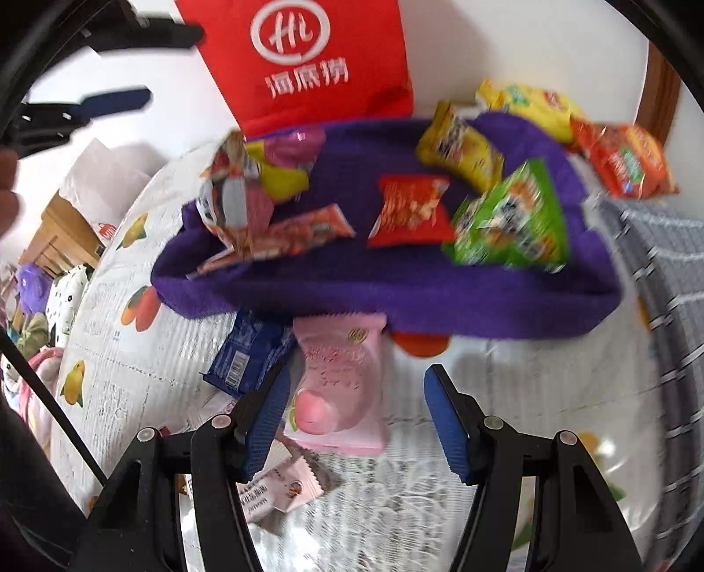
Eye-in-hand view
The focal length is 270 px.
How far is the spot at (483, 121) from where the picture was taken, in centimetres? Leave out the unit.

21.1

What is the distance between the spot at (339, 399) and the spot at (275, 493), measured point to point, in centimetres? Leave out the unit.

6.3

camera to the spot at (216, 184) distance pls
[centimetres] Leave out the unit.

13.1

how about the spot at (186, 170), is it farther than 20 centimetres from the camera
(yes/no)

yes

